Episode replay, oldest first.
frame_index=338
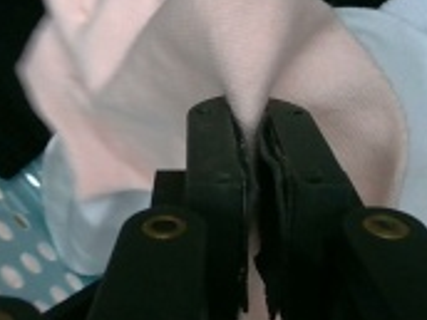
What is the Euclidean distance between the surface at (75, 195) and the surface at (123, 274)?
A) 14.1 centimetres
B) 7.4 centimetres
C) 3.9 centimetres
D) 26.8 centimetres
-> A
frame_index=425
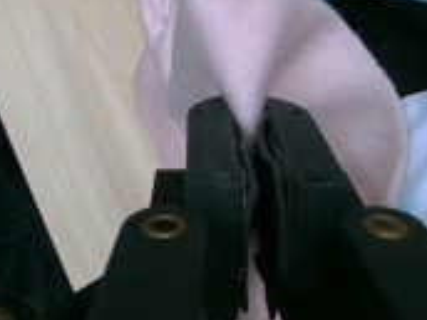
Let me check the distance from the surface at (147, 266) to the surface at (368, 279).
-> 2.6 centimetres.
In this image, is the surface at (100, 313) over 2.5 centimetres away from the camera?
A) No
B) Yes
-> B
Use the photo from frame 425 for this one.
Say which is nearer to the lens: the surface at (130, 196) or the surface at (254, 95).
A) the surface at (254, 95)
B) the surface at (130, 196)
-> A
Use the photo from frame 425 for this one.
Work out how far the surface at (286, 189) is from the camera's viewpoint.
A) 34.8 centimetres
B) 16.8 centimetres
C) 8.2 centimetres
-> C
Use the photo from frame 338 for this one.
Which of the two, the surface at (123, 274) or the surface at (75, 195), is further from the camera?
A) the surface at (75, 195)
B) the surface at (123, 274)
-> A
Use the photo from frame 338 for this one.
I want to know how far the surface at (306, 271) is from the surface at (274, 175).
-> 1.5 centimetres.
